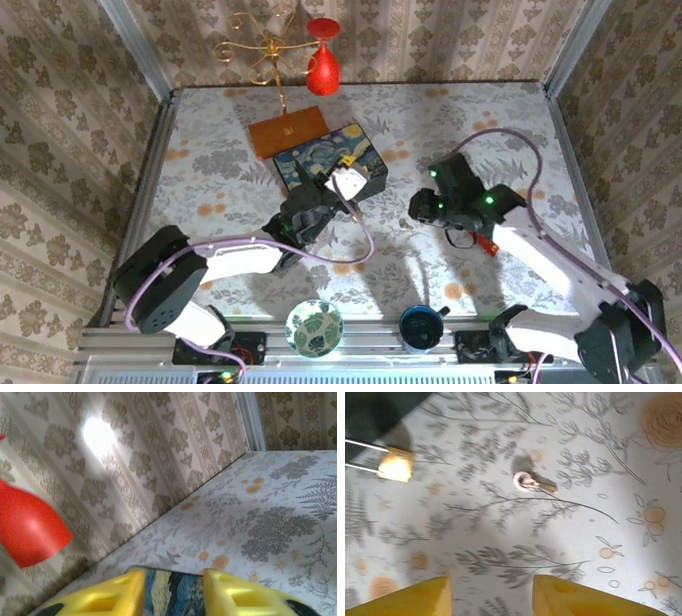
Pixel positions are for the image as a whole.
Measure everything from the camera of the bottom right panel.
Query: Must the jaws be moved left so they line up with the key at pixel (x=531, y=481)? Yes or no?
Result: no
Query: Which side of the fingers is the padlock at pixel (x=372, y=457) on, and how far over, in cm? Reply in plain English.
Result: Lining my fingers up with the padlock at pixel (x=372, y=457) takes a sideways move of 11.5 cm to the left.
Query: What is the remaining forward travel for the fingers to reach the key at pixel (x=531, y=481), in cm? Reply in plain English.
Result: Along where the gripper points, the separation between its tips and the key at pixel (x=531, y=481) is 13.6 cm.
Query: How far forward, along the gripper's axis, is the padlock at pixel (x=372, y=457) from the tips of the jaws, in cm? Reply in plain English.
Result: Along the tool axis, the padlock at pixel (x=372, y=457) sits beyond the tool tip by 20.1 cm.
